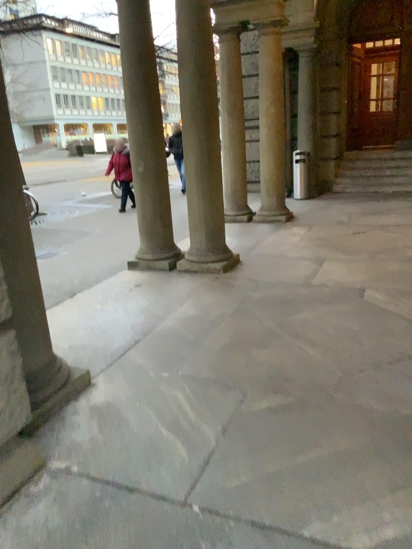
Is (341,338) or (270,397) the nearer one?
(270,397)

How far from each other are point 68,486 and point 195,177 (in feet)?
11.6

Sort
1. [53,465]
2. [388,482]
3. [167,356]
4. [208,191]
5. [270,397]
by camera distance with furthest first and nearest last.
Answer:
1. [208,191]
2. [167,356]
3. [270,397]
4. [53,465]
5. [388,482]

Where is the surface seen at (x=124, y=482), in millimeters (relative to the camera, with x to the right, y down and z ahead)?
(-359, 953, 2027)

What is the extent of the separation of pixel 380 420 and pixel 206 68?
12.3 ft

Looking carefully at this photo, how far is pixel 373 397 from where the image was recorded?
2.53m

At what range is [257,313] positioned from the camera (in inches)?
151

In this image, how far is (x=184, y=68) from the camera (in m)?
4.68

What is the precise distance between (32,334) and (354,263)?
3.48 m

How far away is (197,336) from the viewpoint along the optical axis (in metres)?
3.48

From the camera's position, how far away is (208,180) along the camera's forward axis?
4871 mm

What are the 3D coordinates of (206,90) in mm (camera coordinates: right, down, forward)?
(9, -1843, 4703)

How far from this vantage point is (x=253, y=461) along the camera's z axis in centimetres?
210

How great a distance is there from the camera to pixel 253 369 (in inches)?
115

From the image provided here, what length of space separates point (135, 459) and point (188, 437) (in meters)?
0.29

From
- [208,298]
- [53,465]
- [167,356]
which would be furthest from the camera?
[208,298]

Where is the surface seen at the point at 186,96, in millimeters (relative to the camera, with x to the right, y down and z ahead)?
(-193, -1802, 4770)

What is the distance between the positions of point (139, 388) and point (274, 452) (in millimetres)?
979

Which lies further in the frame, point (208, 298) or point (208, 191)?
point (208, 191)

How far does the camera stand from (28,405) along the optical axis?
2.25 metres

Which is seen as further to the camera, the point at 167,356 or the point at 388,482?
the point at 167,356

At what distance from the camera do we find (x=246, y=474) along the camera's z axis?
2.03 meters

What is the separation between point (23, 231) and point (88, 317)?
1662mm
